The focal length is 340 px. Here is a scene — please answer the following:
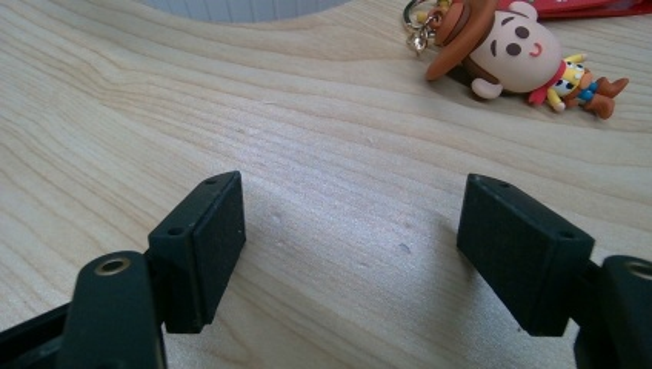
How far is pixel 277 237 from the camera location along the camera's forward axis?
4.16 inches

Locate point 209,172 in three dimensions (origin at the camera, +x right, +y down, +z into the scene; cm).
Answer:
(-4.0, -0.4, 11.7)

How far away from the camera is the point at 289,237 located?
0.106 meters

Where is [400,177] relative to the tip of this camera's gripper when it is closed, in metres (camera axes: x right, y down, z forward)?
(0.017, -0.009, 0.003)

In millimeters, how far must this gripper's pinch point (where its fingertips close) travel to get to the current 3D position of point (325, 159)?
19

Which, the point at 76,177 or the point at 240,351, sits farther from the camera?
the point at 76,177

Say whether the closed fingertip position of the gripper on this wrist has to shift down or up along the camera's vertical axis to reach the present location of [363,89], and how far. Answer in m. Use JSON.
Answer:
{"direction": "up", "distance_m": 0.045}

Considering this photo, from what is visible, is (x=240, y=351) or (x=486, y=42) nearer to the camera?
(x=240, y=351)

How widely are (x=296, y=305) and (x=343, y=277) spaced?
0.052 feet

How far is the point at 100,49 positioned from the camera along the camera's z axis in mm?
146

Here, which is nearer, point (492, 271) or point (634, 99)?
point (492, 271)

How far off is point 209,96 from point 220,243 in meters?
0.079

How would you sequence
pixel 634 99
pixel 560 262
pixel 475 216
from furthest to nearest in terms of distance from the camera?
pixel 634 99 > pixel 475 216 > pixel 560 262

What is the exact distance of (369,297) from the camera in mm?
97

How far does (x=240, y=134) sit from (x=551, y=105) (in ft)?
0.389

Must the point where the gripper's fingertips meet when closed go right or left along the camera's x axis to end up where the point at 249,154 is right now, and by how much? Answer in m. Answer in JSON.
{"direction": "left", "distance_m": 0.036}

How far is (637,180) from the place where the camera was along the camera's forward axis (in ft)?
0.380

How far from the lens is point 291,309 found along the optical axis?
96 mm

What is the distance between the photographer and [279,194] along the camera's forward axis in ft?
0.370

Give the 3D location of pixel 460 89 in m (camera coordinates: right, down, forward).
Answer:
(0.055, -0.038, 0.135)

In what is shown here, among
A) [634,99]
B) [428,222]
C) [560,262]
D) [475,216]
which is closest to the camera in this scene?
[560,262]

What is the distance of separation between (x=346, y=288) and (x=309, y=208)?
1.11 inches

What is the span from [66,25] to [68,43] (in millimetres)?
13

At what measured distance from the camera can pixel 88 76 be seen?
139mm

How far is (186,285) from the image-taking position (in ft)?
0.208

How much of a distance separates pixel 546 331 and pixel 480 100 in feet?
0.302

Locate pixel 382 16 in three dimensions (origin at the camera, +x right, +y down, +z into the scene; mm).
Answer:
(27, -79, 157)
